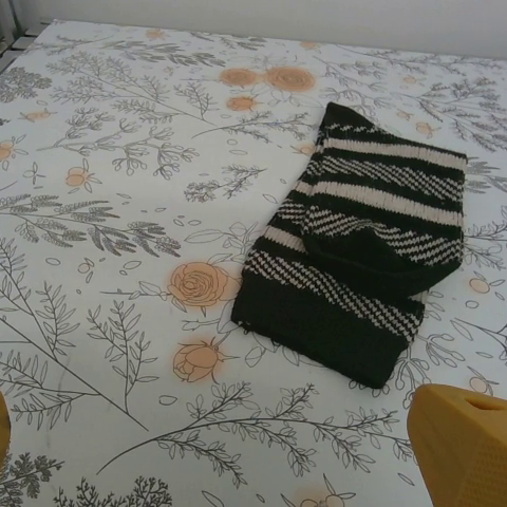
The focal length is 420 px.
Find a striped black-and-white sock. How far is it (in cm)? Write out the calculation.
Location: (362, 233)
Edges: (280, 206), (439, 281)
Size in the image = sqrt((439 - 280)^2 + (281 - 206)^2) = 176 px
Actual size ≈ 8.5 cm
Depth = focal length * actual size / size in the image = 420 * 8.5 / 176 = 20.3 cm
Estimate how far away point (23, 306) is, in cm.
19.3
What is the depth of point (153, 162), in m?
0.262
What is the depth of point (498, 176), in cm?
25.7
